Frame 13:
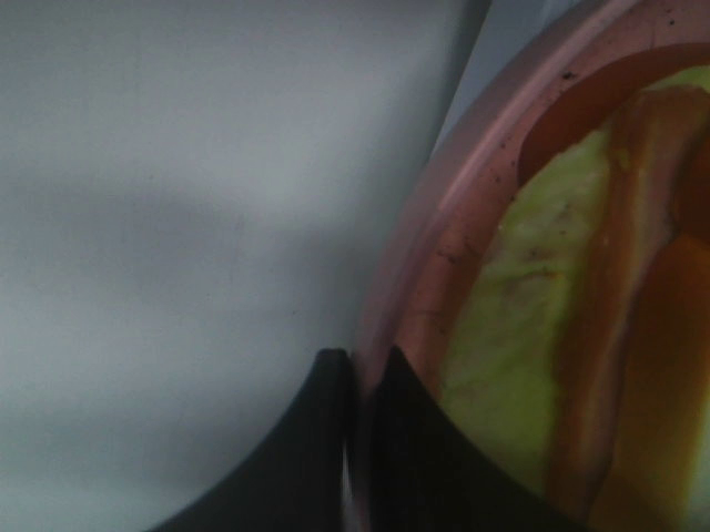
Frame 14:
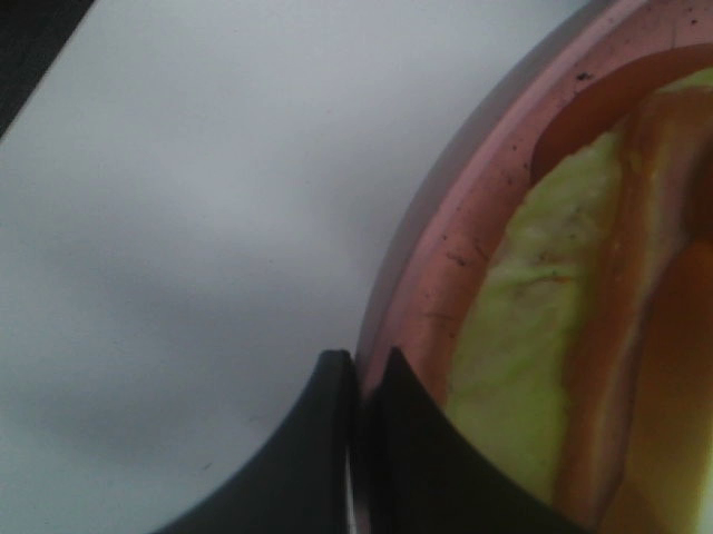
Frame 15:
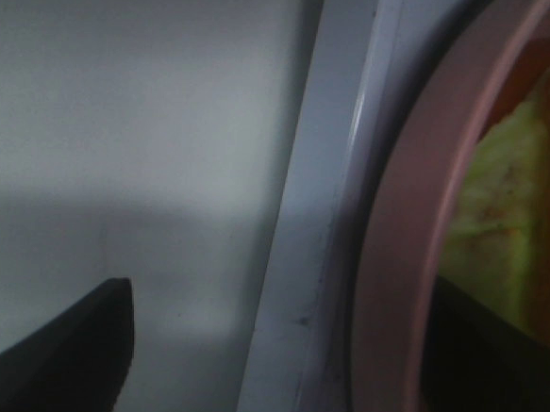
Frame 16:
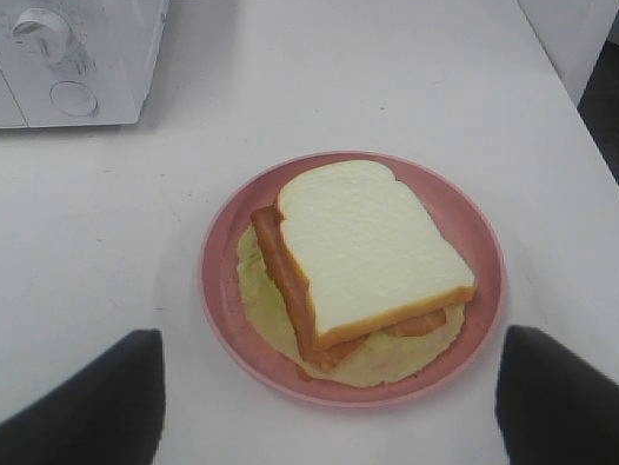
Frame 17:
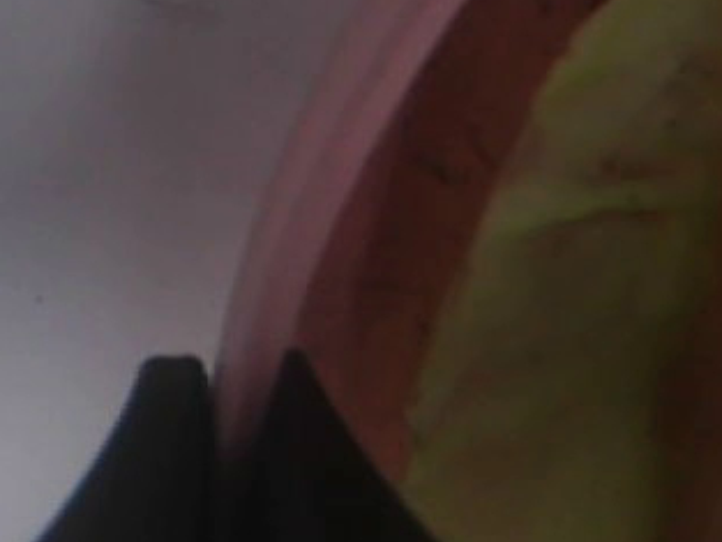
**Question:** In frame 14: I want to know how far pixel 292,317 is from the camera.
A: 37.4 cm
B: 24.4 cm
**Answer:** B

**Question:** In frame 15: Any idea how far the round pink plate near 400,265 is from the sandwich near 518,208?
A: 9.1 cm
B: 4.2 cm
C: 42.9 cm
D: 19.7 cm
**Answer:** B

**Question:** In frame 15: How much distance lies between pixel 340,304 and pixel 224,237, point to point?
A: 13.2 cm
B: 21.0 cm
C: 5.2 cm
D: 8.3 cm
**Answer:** C

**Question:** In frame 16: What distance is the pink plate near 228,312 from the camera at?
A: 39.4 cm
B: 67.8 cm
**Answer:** A

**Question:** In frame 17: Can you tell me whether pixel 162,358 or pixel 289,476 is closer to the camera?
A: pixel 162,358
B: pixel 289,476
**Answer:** B

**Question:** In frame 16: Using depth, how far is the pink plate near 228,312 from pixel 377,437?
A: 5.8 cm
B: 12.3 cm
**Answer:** B

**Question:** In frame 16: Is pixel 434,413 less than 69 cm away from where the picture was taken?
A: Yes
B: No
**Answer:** A

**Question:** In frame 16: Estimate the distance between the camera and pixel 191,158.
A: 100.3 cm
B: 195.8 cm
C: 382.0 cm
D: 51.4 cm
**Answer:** D

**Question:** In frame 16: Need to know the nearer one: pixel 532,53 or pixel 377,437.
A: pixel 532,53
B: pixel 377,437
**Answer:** B

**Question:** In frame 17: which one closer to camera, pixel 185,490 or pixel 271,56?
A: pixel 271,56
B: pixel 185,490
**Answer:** B

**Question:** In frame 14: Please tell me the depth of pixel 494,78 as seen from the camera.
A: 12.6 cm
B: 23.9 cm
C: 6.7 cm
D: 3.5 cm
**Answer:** B

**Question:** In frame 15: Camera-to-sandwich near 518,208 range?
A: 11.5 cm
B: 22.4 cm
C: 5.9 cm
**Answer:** A

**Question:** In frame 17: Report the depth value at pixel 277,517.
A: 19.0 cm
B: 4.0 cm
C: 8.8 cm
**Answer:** C

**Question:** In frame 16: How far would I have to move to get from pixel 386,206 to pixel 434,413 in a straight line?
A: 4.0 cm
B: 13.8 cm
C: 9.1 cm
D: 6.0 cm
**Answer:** B

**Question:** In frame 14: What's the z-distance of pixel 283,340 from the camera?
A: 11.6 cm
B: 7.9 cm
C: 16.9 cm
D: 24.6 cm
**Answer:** D

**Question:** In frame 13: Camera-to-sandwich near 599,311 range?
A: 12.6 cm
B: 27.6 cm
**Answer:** A

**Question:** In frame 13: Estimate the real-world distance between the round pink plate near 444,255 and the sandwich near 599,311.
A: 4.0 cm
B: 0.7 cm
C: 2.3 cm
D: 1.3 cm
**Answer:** A

